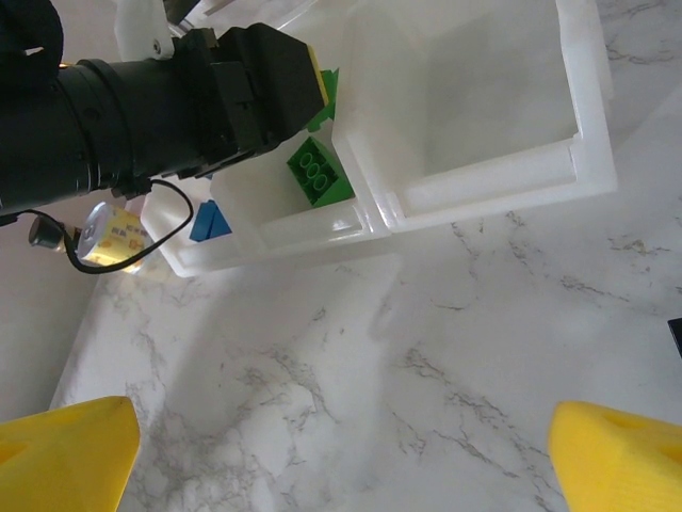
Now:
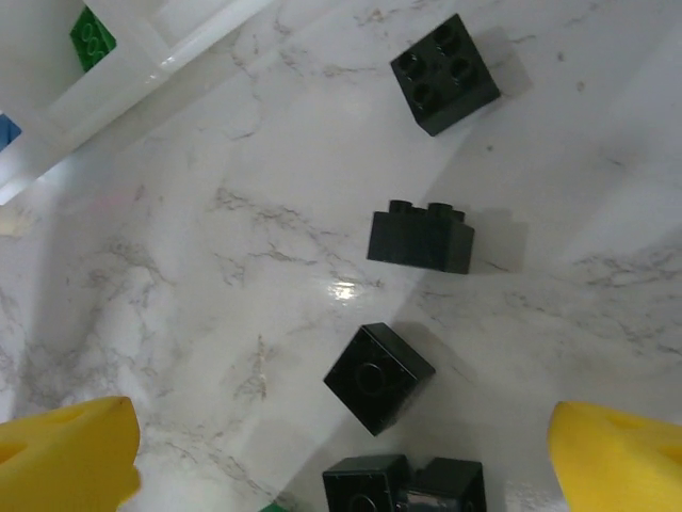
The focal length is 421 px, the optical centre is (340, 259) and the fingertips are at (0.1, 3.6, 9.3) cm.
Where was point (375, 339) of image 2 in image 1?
out of view
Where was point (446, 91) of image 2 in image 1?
out of view
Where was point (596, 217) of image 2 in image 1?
out of view
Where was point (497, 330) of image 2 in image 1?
out of view
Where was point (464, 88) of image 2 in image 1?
out of view
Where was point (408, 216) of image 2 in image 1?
out of view
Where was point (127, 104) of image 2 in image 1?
[340, 243]
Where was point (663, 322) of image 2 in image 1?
out of view
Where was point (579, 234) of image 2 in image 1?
out of view
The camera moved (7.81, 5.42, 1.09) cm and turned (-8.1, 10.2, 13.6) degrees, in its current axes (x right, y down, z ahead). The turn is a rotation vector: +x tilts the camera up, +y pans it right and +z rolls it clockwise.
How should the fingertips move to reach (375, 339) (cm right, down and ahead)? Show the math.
Same point in image 1: out of view, so can't triangulate
Estimated depth ≈ 16.6 cm
Right of the camera = (x − centre x) × depth / focal length = (375 − 340) × 16.6 / 421 = 1.4 cm
Down from the camera = (y − centre y) × depth / focal length = (339 − 259) × 16.6 / 421 = 3.2 cm
Offset = (right, down, depth) − fingertips = (1.4, 3.2, 16.6) − (0.1, 3.6, 9.3) = (1.3, -0.4, 7.3) cm
Between the fingers? no
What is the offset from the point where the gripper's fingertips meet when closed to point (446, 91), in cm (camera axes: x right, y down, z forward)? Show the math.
Same point in image 1: out of view, so can't triangulate
Estimated depth ≈ 16.0 cm
Right of the camera = (x − centre x) × depth / focal length = (446 − 340) × 16.0 / 421 = 4.0 cm
Down from the camera = (y − centre y) × depth / focal length = (91 − 259) × 16.0 / 421 = -6.4 cm
Offset = (right, down, depth) − fingertips = (4.0, -6.4, 16.0) − (0.1, 3.6, 9.3) = (3.9, -10.0, 6.7) cm
Between the fingers? no
